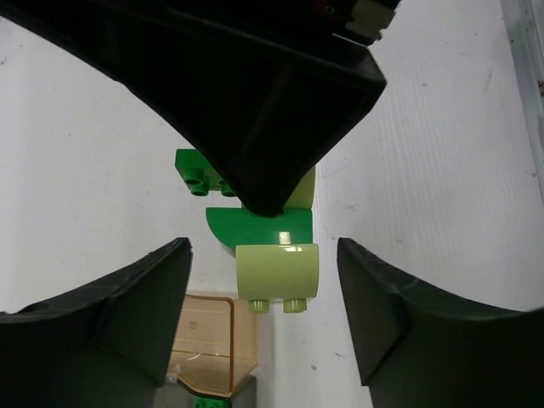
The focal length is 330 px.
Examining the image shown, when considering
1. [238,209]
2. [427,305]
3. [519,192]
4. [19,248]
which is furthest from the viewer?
[19,248]

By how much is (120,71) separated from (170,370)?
1.031 feet

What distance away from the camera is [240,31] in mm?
71

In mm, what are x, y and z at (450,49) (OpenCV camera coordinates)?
(164, -149, 308)

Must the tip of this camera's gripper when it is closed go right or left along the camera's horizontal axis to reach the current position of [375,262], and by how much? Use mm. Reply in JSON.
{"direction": "right", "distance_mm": 39}

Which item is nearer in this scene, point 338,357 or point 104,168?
point 338,357

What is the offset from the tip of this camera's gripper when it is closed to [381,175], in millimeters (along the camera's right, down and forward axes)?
(107, -48, 164)

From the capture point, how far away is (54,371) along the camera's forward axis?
0.062 m

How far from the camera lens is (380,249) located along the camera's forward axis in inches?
12.04

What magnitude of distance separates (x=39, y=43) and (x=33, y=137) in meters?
0.149

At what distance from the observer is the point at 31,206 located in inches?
18.24

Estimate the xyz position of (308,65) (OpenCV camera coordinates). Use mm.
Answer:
(8, -33, 77)

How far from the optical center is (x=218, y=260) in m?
0.359

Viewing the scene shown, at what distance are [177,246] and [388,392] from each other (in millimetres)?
92

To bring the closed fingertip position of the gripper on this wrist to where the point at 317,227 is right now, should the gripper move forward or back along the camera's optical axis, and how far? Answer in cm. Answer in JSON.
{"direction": "forward", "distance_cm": 17.8}

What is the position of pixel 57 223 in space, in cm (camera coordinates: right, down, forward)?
(-29.2, 2.0, 44.4)

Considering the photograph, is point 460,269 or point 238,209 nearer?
point 238,209

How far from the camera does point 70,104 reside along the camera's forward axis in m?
0.465

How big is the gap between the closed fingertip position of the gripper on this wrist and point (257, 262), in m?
0.018

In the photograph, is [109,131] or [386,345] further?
[109,131]

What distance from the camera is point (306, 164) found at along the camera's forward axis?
4.54 inches

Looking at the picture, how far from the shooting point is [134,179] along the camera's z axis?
410 millimetres

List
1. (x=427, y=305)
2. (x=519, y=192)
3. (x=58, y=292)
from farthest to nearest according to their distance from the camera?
1. (x=58, y=292)
2. (x=519, y=192)
3. (x=427, y=305)

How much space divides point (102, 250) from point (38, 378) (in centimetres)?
39.4

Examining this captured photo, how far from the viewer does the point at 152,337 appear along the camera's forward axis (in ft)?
0.356

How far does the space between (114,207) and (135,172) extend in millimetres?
53

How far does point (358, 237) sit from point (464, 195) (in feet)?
0.324
